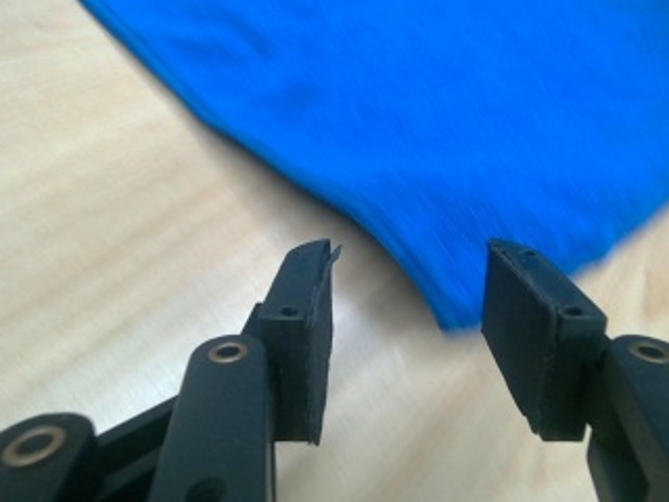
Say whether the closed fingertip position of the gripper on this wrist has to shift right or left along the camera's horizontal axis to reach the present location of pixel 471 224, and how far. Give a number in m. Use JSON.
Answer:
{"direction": "right", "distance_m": 0.030}

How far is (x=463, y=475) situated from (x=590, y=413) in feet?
0.208

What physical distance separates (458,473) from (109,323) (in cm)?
10.6

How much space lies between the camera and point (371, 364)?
13.3 cm

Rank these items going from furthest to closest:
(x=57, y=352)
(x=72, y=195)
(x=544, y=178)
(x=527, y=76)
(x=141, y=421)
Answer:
(x=527, y=76) > (x=544, y=178) > (x=72, y=195) > (x=57, y=352) > (x=141, y=421)

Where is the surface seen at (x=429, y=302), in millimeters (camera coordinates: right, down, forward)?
(28, 15, 134)

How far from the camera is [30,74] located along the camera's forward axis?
168 millimetres

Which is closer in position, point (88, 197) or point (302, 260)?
point (302, 260)

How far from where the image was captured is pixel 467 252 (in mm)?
145

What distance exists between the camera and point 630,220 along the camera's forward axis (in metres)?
0.165

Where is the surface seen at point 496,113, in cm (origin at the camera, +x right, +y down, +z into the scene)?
(6.7, -5.7, 18.3)

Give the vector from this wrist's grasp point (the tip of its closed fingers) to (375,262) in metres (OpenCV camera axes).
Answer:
(-0.004, -0.003, 0.033)

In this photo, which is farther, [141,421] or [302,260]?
[302,260]

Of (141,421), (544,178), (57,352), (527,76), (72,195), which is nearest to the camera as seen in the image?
(141,421)

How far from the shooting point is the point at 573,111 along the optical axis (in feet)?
0.620

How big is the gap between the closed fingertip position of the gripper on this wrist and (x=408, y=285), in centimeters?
3.1

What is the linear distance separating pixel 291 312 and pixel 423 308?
7.4 cm

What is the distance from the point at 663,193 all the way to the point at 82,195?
21.4cm

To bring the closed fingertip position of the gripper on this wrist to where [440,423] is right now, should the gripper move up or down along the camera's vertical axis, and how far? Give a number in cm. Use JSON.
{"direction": "down", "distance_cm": 4.3}

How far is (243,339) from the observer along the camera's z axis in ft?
0.237

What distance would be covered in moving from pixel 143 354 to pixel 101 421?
19mm

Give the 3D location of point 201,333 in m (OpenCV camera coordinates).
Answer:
(-0.038, 0.024, 0.132)

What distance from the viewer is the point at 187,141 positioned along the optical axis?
162 millimetres

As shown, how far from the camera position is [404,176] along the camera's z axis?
0.526 ft

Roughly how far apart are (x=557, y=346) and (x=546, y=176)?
4.62 inches

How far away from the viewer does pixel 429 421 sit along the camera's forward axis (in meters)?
0.127

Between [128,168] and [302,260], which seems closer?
[302,260]
